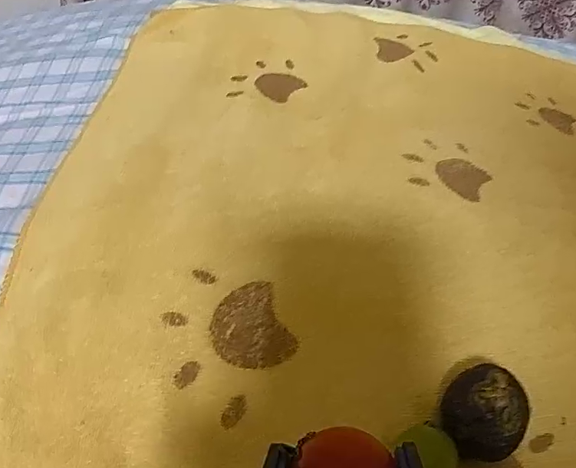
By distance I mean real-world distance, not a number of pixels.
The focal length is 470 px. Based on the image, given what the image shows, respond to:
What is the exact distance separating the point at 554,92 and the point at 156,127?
362 millimetres

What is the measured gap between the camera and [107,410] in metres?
0.170

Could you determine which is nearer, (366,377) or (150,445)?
(150,445)

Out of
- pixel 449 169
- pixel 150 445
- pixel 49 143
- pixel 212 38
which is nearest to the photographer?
pixel 150 445

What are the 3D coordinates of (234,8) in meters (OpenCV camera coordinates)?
(-0.059, -0.233, 0.443)

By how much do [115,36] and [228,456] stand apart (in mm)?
415

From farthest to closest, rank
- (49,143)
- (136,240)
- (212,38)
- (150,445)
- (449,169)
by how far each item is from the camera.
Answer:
(212,38), (49,143), (449,169), (136,240), (150,445)

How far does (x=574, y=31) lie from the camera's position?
717 mm

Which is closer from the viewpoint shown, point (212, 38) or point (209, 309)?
point (209, 309)

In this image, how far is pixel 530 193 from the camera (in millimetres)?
288

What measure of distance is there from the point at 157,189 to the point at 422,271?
151 millimetres

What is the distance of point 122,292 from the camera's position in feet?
0.685

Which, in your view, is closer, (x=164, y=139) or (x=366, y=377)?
(x=366, y=377)

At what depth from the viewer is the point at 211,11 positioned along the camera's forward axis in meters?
0.438

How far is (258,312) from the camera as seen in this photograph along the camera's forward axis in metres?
0.206

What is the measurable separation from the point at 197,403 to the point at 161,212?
111mm

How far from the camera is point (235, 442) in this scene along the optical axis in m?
0.165

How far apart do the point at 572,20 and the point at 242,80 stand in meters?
0.707

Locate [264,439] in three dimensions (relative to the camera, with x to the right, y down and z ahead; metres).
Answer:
(-0.010, 0.077, 0.166)

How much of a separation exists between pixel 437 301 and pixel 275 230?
8.9 centimetres

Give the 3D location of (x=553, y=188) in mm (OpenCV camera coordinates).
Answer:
(183, -40, 295)

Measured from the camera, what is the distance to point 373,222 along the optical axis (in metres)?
0.253

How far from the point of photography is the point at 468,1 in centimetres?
72.8
